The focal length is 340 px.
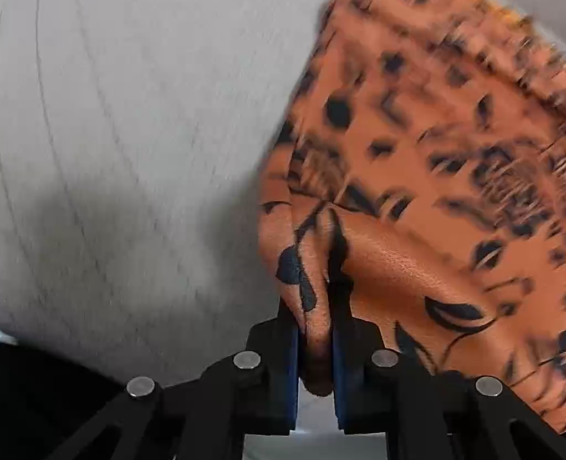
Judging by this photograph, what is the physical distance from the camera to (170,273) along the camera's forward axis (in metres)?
0.140

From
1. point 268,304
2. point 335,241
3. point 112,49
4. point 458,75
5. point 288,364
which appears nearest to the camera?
point 288,364

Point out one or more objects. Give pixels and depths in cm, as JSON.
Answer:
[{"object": "pale quilted bed cover", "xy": [87, 101], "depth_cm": 15.7}]

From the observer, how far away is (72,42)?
6.67 inches

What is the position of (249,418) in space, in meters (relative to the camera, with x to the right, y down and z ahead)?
(-0.008, 0.042, 0.068)

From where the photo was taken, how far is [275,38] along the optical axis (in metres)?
0.207

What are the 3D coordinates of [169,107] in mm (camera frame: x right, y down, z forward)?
(-62, -64, 167)

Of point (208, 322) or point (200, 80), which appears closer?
point (208, 322)

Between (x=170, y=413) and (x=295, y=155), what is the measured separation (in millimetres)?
135

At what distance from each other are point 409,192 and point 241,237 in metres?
0.097

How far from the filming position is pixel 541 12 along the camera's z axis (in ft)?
1.470

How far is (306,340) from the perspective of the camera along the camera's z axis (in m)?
0.095

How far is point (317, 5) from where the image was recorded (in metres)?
0.238

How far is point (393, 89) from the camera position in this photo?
207 mm

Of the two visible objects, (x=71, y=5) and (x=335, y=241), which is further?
(x=71, y=5)

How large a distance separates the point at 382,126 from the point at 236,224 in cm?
10.9

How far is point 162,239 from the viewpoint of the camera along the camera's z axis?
0.144m

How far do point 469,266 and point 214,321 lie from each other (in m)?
0.137
